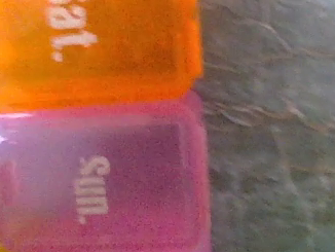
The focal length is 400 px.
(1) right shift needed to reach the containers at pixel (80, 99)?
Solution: no
